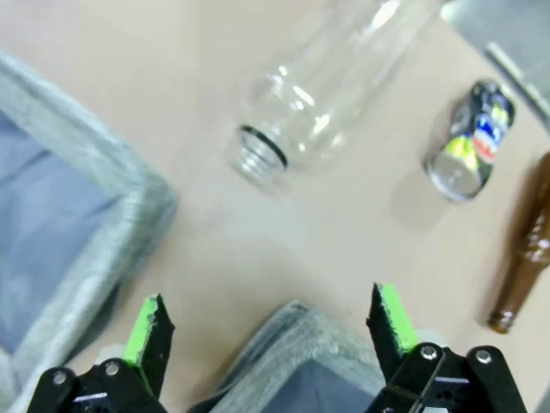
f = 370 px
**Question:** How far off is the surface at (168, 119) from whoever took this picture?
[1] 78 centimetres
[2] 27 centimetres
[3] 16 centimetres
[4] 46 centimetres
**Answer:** 2

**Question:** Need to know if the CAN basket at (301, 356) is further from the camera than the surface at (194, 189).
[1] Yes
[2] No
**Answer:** 2

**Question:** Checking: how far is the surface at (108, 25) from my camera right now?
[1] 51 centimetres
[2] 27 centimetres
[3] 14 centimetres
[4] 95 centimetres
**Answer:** 2

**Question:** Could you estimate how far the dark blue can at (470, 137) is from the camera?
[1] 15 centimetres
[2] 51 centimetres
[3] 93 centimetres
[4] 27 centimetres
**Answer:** 4

